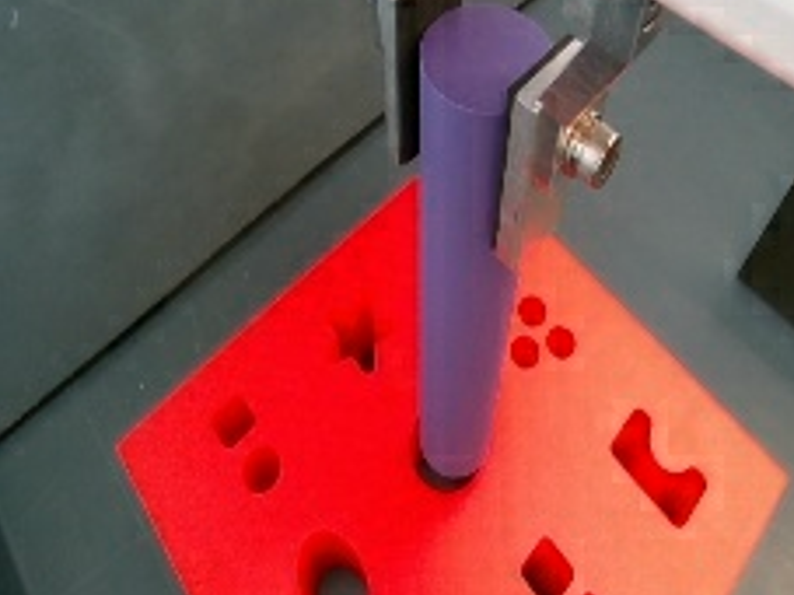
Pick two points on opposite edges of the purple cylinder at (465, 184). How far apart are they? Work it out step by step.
Physical size ≈ 15.3 cm
Edges: (427, 464), (490, 6)
Size in the image = √((490 − 427)² + (464 − 6)²) = 462 px
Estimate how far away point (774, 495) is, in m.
0.257
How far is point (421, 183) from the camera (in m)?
0.152
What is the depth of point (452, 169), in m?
0.135
